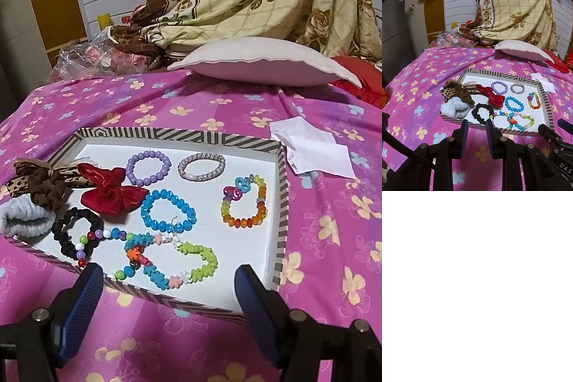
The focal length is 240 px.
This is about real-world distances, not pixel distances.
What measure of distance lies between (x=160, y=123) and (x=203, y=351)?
1.231 feet

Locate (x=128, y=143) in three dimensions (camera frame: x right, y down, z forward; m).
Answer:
(-0.101, -0.078, 0.371)

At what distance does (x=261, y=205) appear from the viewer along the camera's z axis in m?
0.262

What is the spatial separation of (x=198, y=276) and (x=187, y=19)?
3.183 feet

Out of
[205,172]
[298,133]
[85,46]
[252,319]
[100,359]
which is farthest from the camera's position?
[85,46]

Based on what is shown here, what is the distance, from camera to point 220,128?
1.313ft

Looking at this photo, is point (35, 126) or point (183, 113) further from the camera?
point (35, 126)

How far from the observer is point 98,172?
293 mm

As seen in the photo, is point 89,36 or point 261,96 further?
point 89,36

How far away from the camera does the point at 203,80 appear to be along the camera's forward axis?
561 mm

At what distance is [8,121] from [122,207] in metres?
0.630

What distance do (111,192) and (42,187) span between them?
0.093m

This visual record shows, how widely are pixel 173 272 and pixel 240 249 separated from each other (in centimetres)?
7.1

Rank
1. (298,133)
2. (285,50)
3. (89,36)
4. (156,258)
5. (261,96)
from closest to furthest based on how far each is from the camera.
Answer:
(156,258) < (298,133) < (285,50) < (261,96) < (89,36)

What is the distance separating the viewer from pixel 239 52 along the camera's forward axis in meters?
0.435

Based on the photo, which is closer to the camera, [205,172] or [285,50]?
[205,172]

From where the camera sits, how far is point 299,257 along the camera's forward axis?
0.218 meters

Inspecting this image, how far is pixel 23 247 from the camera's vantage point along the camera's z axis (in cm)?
22.2

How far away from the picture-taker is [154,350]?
165 mm

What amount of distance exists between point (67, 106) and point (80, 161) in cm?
35.9

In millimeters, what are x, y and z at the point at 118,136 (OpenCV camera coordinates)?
(-116, -90, 365)

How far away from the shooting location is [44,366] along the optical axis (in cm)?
4.4

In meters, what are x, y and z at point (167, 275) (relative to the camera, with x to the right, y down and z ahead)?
(-0.021, 0.081, 0.215)
